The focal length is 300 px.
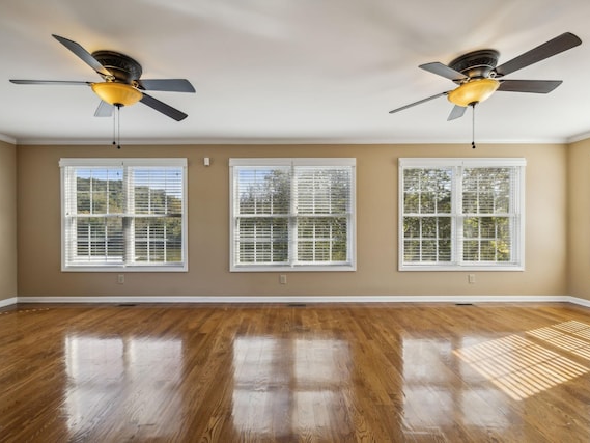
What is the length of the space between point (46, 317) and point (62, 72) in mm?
3305

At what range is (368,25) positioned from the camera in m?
2.13

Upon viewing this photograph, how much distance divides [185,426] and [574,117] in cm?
556

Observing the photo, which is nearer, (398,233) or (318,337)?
(318,337)

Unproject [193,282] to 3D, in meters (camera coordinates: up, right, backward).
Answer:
(-1.02, -1.69, -5.00)

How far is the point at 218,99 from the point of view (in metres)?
3.36

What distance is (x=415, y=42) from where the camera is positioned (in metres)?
2.32

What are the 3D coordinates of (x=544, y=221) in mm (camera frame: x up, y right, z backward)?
(1, 4139, -5098)

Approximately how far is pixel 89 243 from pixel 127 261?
2.35 ft

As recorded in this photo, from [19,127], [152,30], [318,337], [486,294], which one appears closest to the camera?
[152,30]

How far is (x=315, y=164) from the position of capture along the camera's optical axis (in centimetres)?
503

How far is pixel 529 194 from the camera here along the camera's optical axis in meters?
5.10

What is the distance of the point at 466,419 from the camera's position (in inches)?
78.2

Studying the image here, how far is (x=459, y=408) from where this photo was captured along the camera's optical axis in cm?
211

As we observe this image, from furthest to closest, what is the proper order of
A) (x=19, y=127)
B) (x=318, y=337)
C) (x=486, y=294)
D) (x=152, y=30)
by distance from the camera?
1. (x=486, y=294)
2. (x=19, y=127)
3. (x=318, y=337)
4. (x=152, y=30)

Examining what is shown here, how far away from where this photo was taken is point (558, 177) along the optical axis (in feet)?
16.7

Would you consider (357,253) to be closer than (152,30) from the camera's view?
No

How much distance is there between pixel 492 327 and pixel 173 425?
374cm

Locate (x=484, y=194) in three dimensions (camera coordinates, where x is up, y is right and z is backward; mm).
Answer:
(453, 3176, -5134)

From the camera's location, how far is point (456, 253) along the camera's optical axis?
509 cm

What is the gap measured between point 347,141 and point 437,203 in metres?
1.83

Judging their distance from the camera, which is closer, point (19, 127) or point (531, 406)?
point (531, 406)

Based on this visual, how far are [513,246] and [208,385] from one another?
5228 millimetres
